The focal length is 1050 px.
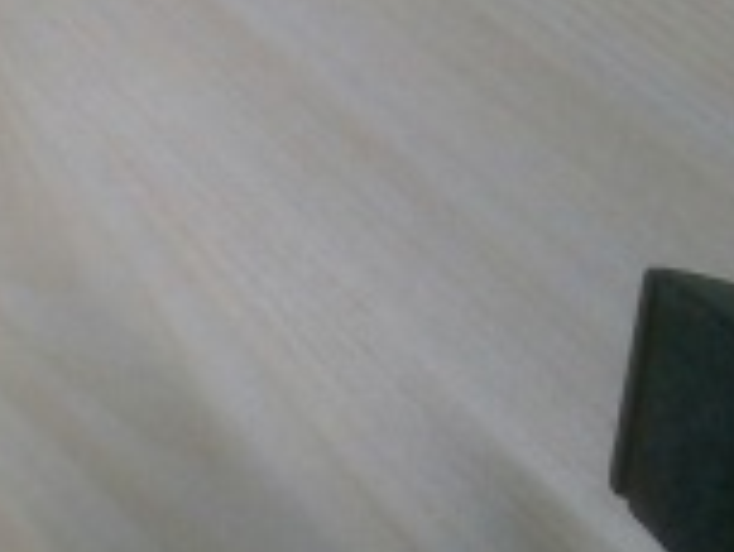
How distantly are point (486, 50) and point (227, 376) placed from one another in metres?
0.06

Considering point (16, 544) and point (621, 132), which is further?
point (621, 132)

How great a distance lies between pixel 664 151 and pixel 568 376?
36 mm

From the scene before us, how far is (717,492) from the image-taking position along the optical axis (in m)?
0.09

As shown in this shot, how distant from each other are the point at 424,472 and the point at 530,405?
15mm

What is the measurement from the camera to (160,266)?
5.49 inches

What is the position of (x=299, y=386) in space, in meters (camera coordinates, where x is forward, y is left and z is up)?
(0.134, 0.009, -0.014)

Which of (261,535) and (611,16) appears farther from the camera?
(611,16)

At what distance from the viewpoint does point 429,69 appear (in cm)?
15.5

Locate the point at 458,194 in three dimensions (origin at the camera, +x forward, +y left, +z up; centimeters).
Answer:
(14.6, -1.1, 1.1)

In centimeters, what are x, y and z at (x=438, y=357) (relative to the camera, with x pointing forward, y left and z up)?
(13.6, -0.8, -1.0)

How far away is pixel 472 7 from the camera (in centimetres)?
16.0

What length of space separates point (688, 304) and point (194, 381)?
0.06m

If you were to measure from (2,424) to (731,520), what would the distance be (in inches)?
3.29

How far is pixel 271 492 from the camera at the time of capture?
0.13 meters

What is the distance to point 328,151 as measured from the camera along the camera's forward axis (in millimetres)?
148

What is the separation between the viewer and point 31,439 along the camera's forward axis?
128 mm

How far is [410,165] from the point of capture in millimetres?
148

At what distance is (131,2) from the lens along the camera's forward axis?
15.8 cm

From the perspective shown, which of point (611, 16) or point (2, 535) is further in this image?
point (611, 16)

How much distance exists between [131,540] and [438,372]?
43 millimetres
